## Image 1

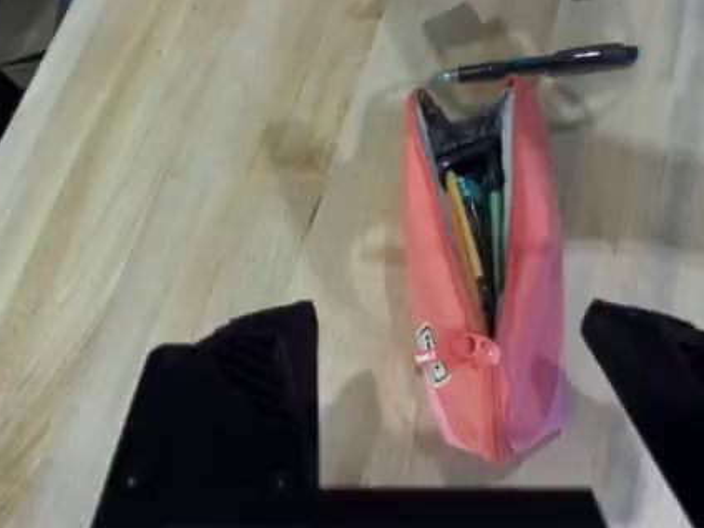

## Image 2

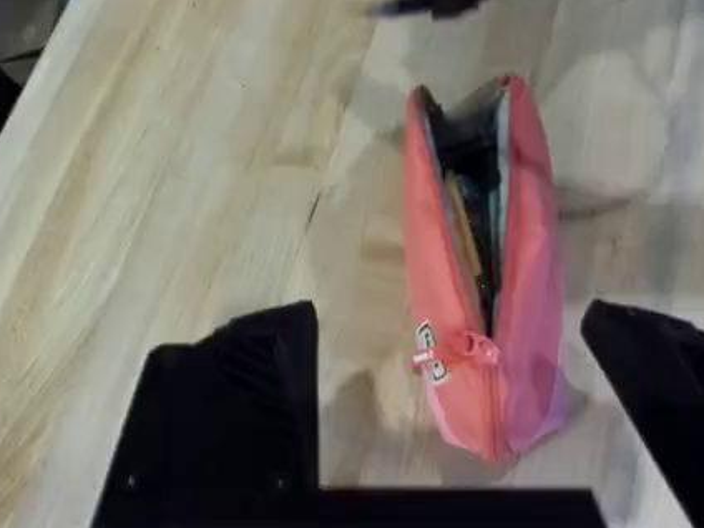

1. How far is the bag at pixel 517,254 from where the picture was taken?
~33.7 cm
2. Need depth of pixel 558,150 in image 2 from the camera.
~44.8 cm
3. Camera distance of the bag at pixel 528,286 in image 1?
~33.4 cm
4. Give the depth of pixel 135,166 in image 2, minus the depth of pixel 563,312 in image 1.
12.4 cm
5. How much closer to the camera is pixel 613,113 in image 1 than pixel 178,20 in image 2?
10.1 cm
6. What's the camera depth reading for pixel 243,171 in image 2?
~48.4 cm
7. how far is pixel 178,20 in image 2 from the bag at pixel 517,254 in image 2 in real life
~39.6 cm
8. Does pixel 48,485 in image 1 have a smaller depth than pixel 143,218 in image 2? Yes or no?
yes
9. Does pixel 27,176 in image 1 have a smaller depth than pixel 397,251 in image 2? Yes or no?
no
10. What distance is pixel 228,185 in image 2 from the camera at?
~48.2 cm
